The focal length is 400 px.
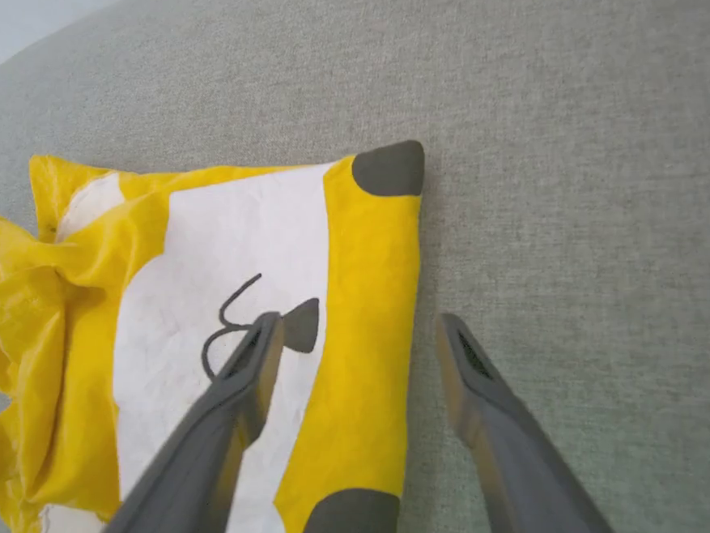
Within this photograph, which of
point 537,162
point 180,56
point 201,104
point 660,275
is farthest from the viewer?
point 180,56

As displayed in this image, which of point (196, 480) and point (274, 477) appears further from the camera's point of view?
point (274, 477)

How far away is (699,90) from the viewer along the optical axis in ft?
0.406

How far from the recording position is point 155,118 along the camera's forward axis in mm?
233

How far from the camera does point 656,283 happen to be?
11.0 centimetres

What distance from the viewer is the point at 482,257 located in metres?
0.132

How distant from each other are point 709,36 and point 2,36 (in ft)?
2.913

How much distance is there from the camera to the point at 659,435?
99mm

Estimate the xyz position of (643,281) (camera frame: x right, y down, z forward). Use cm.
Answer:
(8.2, 0.4, 11.2)

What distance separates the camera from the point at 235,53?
0.229m

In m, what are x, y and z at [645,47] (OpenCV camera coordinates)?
(0.101, -0.077, 0.136)

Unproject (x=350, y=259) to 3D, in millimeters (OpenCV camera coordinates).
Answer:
(-1, -2, 130)

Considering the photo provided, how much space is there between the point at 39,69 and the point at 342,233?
1.324 ft

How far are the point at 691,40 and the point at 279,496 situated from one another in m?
0.199

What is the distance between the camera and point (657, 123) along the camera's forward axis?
125 millimetres

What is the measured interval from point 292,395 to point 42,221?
0.188m

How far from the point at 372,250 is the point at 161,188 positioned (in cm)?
10.7

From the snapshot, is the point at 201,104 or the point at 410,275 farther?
the point at 201,104

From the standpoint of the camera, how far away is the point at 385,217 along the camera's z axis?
13.2 cm

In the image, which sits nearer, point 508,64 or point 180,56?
point 508,64

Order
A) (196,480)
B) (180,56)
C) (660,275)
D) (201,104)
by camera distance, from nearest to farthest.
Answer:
(196,480) → (660,275) → (201,104) → (180,56)

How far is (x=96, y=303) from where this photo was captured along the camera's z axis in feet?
0.544

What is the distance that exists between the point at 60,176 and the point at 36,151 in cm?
10.5
